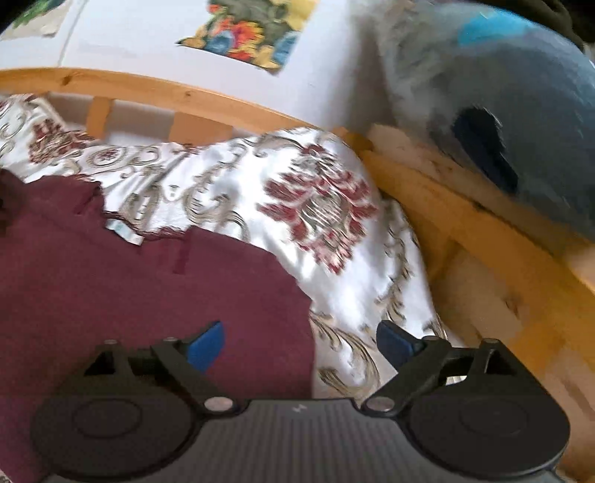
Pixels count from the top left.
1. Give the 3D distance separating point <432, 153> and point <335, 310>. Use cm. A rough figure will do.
31 cm.
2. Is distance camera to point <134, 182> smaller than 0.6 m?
Yes.
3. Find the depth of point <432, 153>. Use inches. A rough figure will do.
15 in.
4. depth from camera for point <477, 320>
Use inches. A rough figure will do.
11 in.
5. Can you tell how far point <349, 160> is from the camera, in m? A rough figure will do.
0.40 m.
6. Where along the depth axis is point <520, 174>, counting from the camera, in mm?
178 mm.
